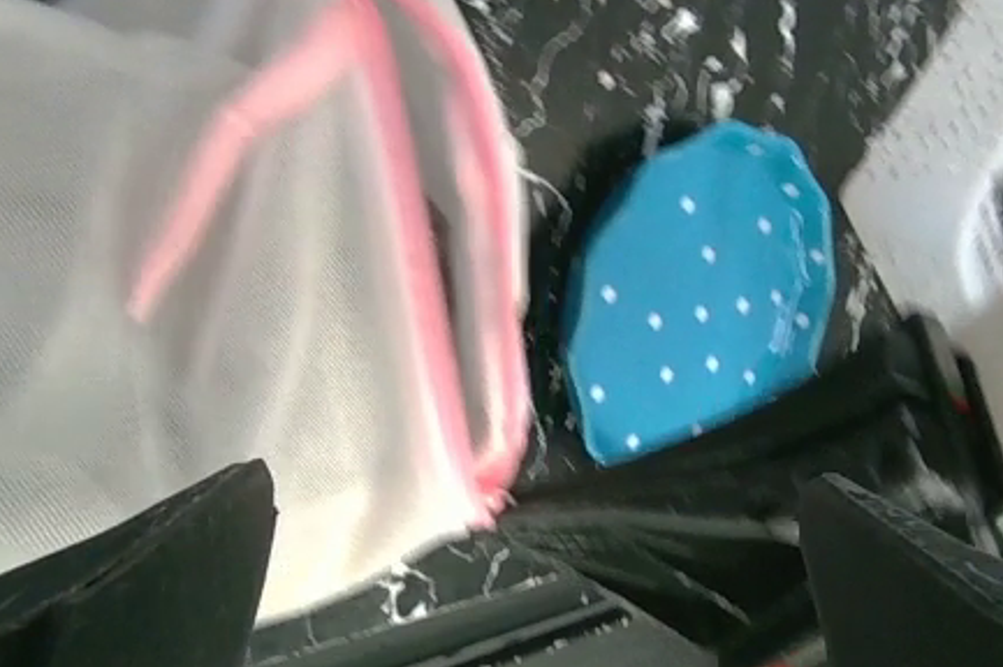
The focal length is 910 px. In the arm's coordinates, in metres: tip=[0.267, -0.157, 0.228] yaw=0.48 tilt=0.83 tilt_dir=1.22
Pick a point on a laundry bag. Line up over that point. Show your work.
Laundry bag: at (103, 207)
Spot straight below the gripper: (350, 373)
Gap right in the picture ~ -0.034 m
Gap up in the picture ~ 0.032 m
Picture right, in the arm's axes = (cos(yaw), sin(yaw)) = (cos(0.48), sin(0.48)) = (0.887, 0.462)
Picture up, in the arm's axes = (-sin(yaw), cos(yaw)) = (-0.462, 0.887)
Move = gap right * picture right + gap up * picture up = -0.034 * (0.887, 0.462) + 0.032 * (-0.462, 0.887) = (-0.045, 0.013) m
Target = tip + move = (0.267, -0.157) + (-0.045, 0.013) = (0.222, -0.144) m
Length of the move = sqrt((-0.045)**2 + 0.013**2) = 0.047 m
Already lined up (within 0.02 m)? 0.047 >= 0.02, so no
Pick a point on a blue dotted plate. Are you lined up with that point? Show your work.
Blue dotted plate: at (700, 288)
Spot straight below the gripper: (350, 373)
Gap right in the picture ~ 0.271 m
Gap up in the picture ~ -0.051 m (as if seen from straight overhead; perspective puts the point's pixel above the landing spot)
Picture right, in the arm's axes = (cos(yaw), sin(yaw)) = (cos(0.48), sin(0.48)) = (0.887, 0.462)
Picture up, in the arm's axes = (-sin(yaw), cos(yaw)) = (-0.462, 0.887)
Move = gap right * picture right + gap up * picture up = 0.271 * (0.887, 0.462) + (-0.051) * (-0.462, 0.887) = (0.264, 0.080) m
Target = tip + move = (0.267, -0.157) + (0.264, 0.080) = (0.531, -0.077) m
Length of the move = sqrt(0.264**2 + 0.080**2) = 0.276 m
Lined up (within 0.02 m)? 0.276 >= 0.02, so no
